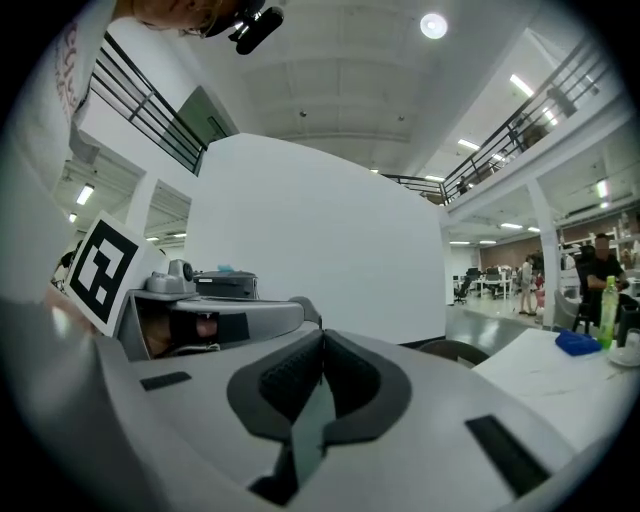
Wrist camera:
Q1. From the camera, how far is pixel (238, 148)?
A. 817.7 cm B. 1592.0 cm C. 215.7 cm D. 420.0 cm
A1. C

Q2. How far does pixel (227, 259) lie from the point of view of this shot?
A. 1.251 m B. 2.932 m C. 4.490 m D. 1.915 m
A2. D

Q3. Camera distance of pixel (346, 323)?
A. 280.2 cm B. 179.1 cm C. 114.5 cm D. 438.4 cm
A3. B

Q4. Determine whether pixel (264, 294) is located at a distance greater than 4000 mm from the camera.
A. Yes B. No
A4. B

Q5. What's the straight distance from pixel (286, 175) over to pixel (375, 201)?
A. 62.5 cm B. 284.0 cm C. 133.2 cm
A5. C

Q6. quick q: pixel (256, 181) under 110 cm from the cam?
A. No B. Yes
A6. A

